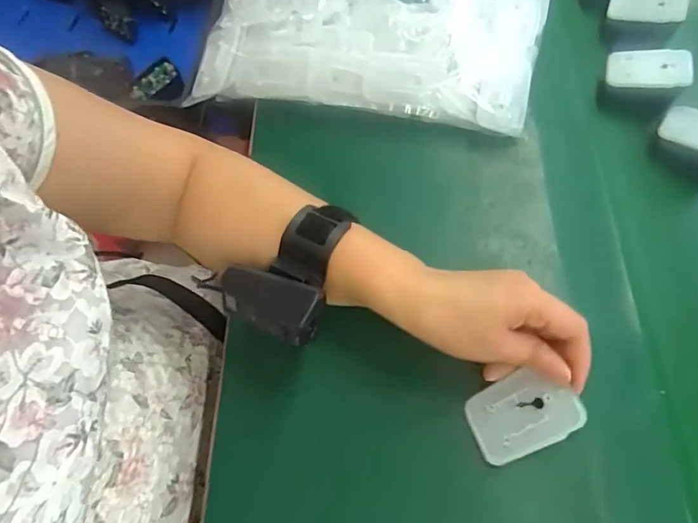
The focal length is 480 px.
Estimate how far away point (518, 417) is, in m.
0.306
